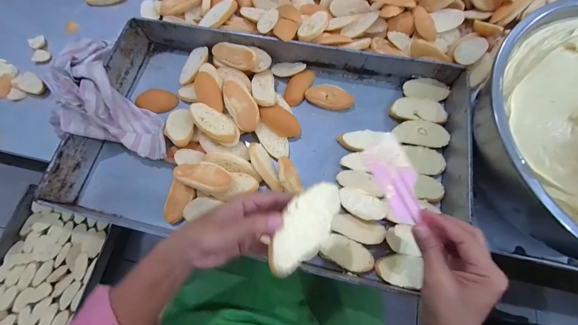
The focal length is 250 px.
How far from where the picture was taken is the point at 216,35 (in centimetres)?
46.9

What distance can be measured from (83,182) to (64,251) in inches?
26.53

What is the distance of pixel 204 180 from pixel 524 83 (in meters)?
0.442

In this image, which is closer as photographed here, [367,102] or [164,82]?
[367,102]

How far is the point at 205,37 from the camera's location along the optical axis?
0.487m

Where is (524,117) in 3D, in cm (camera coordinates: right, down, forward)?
(27.8, -5.3, 29.1)

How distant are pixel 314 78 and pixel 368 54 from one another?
0.341 ft

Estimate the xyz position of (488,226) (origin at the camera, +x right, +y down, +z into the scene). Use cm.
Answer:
(31.6, 10.1, 39.0)

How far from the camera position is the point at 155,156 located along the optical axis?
1.401 ft

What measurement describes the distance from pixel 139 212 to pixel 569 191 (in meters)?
0.586

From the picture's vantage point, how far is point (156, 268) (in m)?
0.261

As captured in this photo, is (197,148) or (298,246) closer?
(298,246)

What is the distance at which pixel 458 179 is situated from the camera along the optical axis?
370 mm

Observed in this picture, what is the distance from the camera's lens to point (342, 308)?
40.5 cm

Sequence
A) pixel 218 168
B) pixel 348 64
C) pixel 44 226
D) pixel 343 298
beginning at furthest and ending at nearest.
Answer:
pixel 44 226 > pixel 348 64 > pixel 343 298 > pixel 218 168

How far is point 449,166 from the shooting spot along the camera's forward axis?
0.400m

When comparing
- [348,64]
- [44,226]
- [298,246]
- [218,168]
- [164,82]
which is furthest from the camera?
[44,226]

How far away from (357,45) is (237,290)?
48.3 cm

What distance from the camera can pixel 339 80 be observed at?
477mm

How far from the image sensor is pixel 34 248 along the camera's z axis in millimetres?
888

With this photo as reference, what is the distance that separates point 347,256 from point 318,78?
32.2cm

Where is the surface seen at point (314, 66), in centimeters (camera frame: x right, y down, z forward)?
(4.8, -18.6, 47.6)

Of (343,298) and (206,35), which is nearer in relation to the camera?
(343,298)
